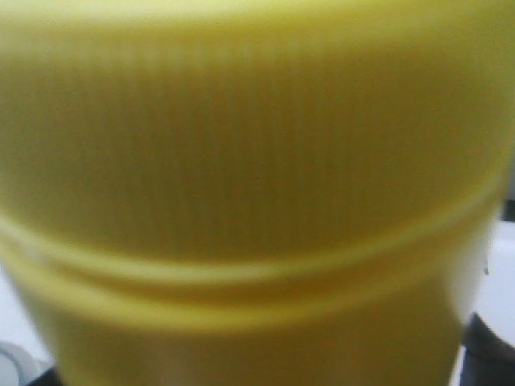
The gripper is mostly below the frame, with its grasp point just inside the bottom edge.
Is the cup within 4.5 centimetres of the gripper's line of approach? Answer: yes
Determine the axial distance between the fingertips and the cup. No need to be exact. Spell it out. Answer: five centimetres
